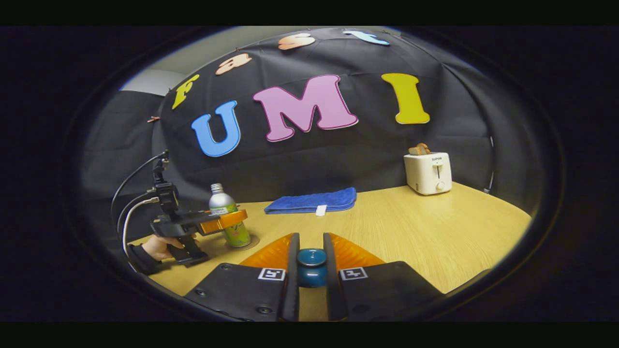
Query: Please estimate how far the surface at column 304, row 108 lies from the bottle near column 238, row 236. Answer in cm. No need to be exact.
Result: 51
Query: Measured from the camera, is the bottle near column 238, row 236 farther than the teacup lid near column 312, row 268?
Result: Yes.
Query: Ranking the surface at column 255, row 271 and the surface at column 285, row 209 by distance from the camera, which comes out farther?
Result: surface at column 285, row 209
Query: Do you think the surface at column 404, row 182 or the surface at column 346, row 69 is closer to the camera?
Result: surface at column 346, row 69
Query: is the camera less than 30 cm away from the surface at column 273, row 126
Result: No.
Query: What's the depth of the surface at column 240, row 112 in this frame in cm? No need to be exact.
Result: 55
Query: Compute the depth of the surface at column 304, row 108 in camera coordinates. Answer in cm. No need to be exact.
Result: 51
